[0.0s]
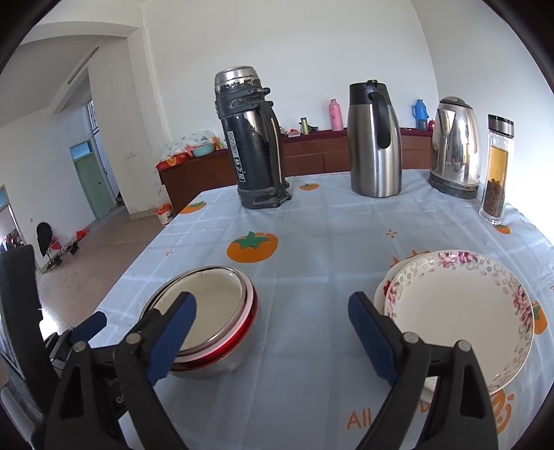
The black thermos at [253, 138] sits 41cm from the camera.
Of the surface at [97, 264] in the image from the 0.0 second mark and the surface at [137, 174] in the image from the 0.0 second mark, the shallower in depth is the surface at [97, 264] in the image from the 0.0 second mark.
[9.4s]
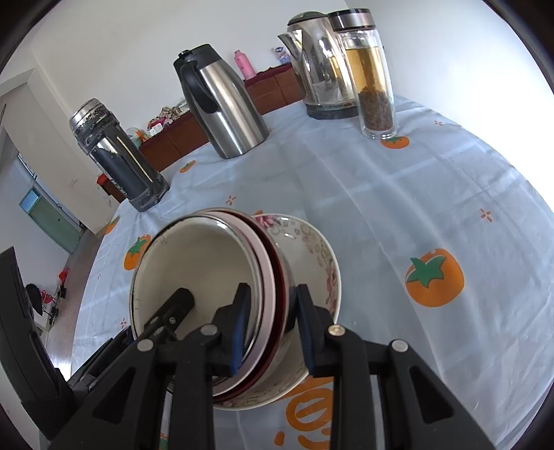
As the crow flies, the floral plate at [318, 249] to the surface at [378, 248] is 7cm.
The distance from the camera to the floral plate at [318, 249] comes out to 16cm.
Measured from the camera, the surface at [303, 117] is 44cm away.
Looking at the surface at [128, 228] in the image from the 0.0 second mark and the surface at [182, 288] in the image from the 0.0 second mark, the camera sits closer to the surface at [182, 288] in the image from the 0.0 second mark.
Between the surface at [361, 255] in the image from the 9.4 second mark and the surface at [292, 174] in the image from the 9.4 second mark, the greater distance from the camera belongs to the surface at [292, 174] in the image from the 9.4 second mark.
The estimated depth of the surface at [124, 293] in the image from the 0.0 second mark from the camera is 31cm.
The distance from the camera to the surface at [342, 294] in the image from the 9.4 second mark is 17cm.
